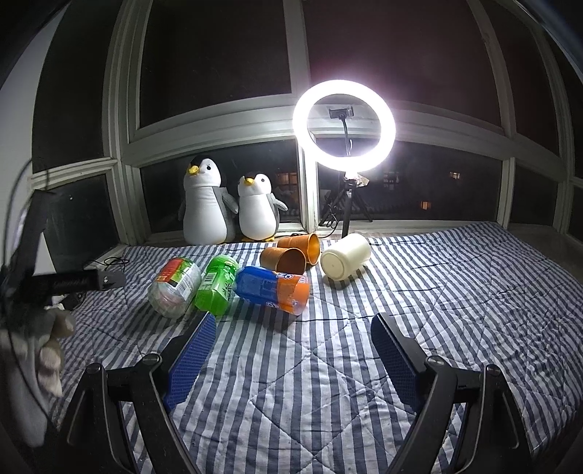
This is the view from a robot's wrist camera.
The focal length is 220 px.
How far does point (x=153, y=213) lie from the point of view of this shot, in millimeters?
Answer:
roughly 830 millimeters
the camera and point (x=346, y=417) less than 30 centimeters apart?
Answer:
yes
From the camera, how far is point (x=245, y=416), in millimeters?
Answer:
roughly 203 millimeters
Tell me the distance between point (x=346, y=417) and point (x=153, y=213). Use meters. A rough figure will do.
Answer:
roughly 0.98 meters
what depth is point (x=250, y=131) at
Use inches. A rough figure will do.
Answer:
roughly 25 inches
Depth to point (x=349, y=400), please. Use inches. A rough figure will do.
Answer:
roughly 8 inches
